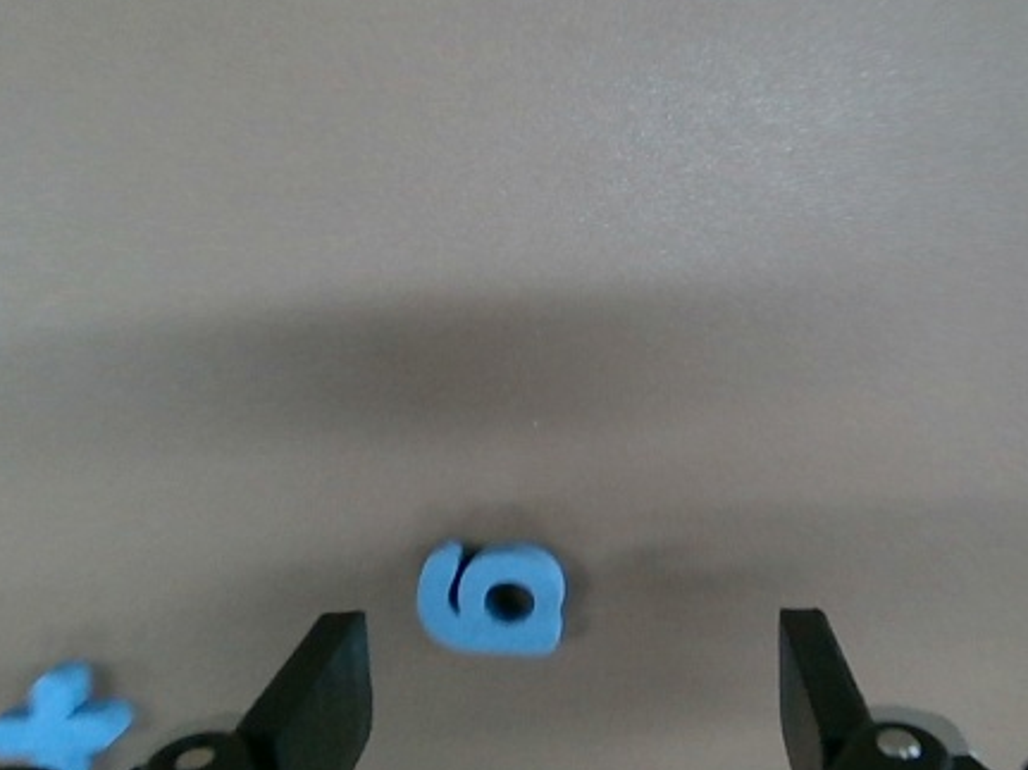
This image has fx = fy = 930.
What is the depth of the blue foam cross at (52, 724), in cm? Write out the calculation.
Real size ≈ 2.1 cm
Endpoints: (28, 700), (92, 765)
Apparent size = √((92 − 28)² + (765 − 700)²) = 91 px
Depth = focal length × real size ÷ apparent size = 930 × 2.1 ÷ 91 = 21.5 cm
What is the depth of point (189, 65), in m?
0.205
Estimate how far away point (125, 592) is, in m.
0.214
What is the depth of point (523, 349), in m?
0.211
